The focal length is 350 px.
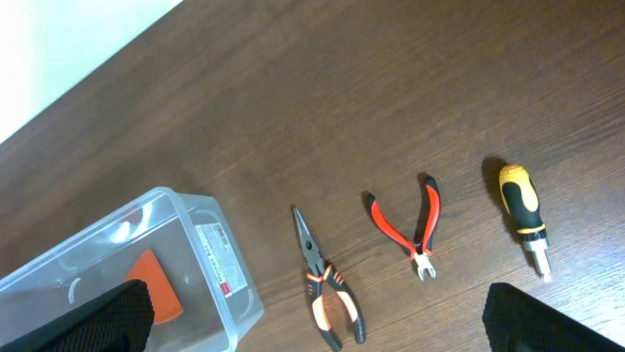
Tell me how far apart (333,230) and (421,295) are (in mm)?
119

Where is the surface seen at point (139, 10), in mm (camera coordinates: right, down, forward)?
(-232, -222, 462)

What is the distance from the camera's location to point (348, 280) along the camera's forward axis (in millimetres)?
398

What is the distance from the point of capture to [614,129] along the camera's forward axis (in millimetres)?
334

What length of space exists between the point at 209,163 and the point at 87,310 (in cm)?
39.2

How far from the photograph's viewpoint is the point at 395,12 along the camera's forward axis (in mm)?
398

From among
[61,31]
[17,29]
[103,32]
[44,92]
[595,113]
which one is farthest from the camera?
[44,92]

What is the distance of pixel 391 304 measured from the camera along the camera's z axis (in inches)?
15.10

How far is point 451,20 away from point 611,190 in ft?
0.78

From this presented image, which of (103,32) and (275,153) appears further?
(103,32)

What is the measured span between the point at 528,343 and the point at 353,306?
0.32 meters

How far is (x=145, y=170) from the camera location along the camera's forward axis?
0.48m

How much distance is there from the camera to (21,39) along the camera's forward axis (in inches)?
16.62

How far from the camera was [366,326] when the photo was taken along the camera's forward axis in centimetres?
39.0

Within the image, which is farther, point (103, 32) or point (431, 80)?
point (103, 32)

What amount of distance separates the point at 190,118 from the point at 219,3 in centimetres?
15.9

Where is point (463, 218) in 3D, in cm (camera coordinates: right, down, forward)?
(16.1, 4.6, 36.8)

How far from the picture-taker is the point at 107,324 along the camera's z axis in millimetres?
77

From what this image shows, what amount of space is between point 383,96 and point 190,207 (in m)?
0.25

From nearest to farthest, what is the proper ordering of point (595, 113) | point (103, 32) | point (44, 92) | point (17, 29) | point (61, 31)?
1. point (595, 113)
2. point (17, 29)
3. point (61, 31)
4. point (103, 32)
5. point (44, 92)

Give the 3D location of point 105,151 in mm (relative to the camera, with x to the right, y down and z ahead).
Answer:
(-299, -36, 502)

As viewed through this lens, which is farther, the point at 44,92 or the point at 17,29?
the point at 44,92

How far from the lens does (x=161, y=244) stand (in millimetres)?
465
